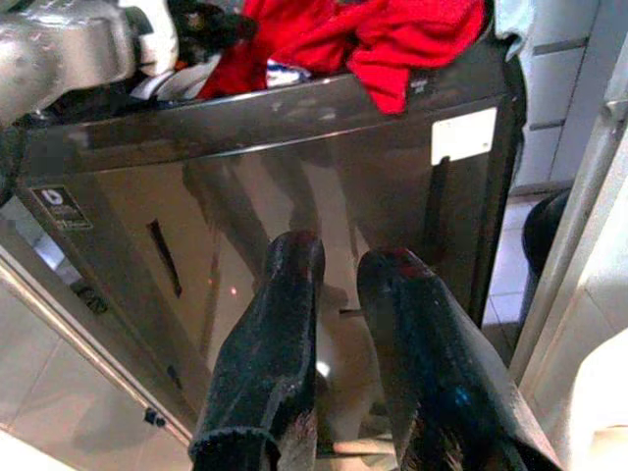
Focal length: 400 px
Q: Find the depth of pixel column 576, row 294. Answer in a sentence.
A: In this image, the depth of pixel column 576, row 294 is roughly 45.1 centimeters.
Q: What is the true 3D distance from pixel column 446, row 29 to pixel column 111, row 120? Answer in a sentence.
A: The distance of pixel column 446, row 29 from pixel column 111, row 120 is about 31.9 centimeters.
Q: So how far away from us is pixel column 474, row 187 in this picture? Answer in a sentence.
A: By my estimate, pixel column 474, row 187 is 42.7 centimeters from the camera.
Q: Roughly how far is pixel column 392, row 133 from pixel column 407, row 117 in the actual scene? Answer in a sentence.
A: Between pixel column 392, row 133 and pixel column 407, row 117, the distance is 2.1 centimeters.
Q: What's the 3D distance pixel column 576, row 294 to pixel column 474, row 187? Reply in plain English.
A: Straight-line distance, pixel column 576, row 294 to pixel column 474, row 187: 17.5 centimeters.
